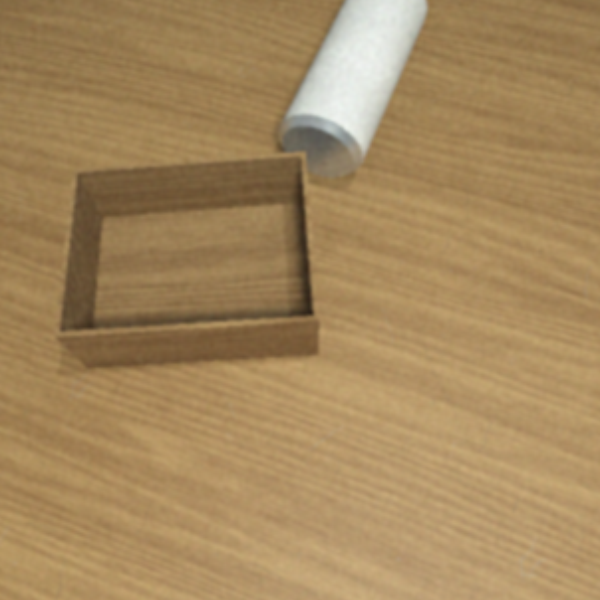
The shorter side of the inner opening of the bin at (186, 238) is 0.095 m.
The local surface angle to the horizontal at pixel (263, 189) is 90°.
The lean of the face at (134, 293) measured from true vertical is 90°.
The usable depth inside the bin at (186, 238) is 0.047 m.
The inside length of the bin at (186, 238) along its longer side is 0.124 m.
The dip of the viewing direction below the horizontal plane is 66°.
